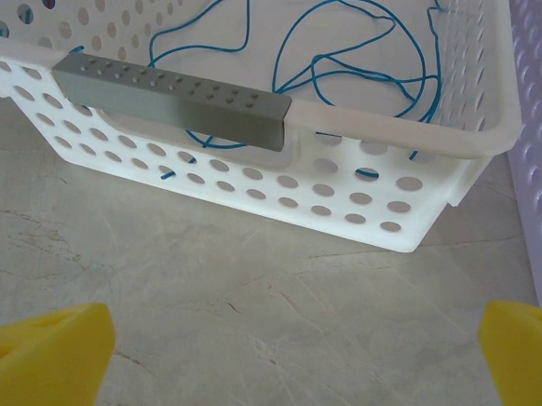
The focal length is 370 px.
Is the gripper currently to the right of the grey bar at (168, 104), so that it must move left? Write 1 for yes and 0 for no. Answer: 1
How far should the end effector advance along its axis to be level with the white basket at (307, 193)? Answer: 6.0 centimeters ahead.
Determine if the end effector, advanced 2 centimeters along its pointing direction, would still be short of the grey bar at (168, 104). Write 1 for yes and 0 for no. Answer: 1
